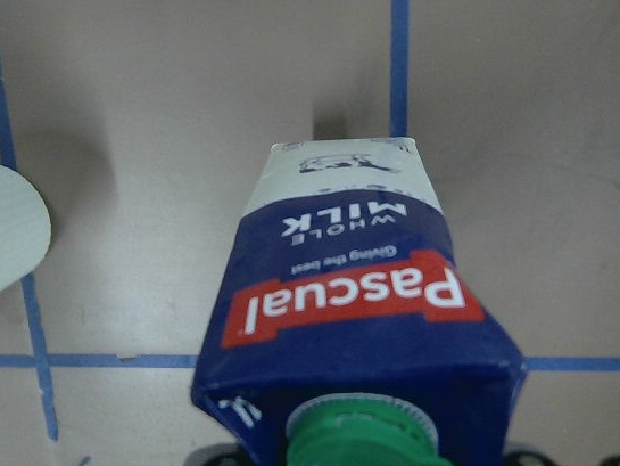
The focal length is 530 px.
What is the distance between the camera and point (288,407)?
Maybe 10.9 cm.
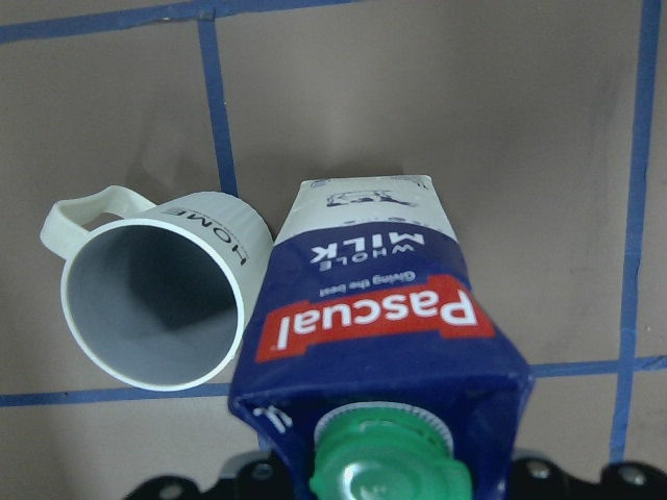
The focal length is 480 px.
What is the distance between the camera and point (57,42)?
Maybe 27.7 cm.
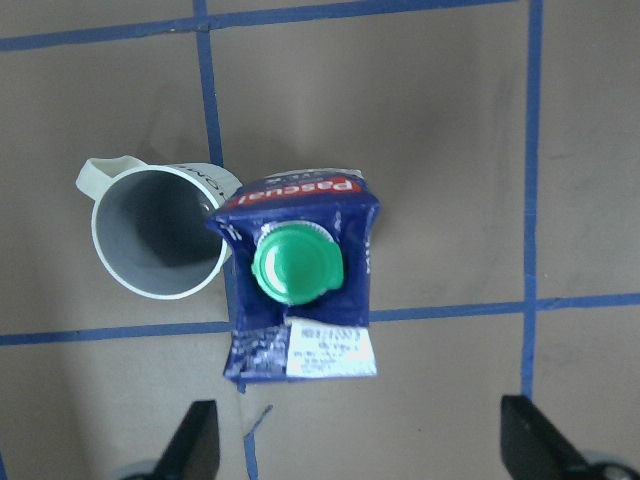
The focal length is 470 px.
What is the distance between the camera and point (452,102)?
Maybe 34.8 cm.
